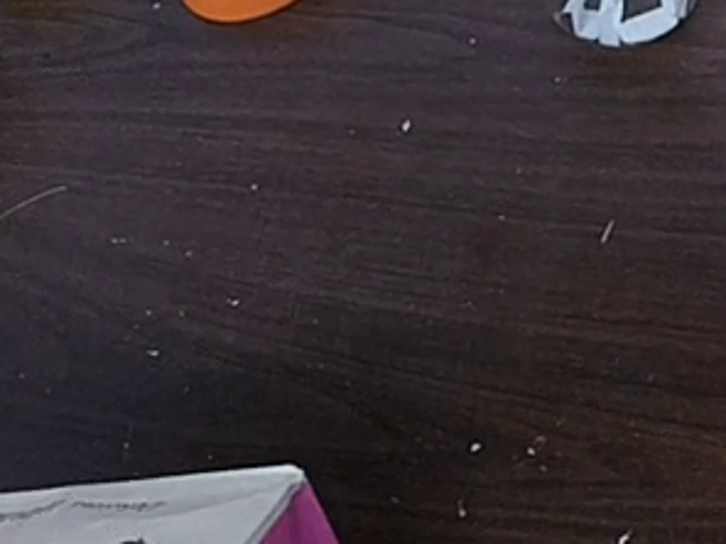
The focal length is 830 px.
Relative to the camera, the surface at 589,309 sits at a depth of 13 inches.
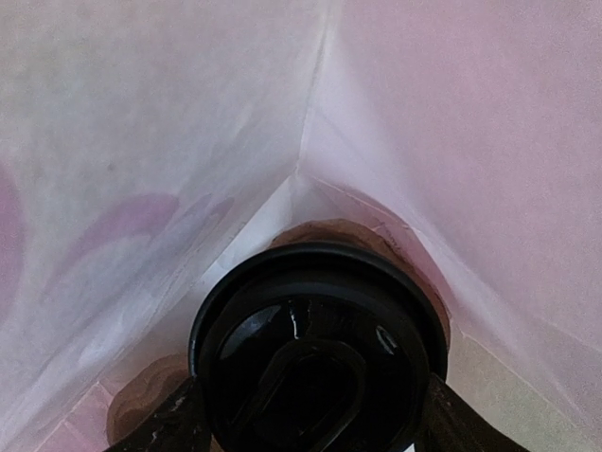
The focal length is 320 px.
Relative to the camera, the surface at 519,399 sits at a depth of 6 inches.
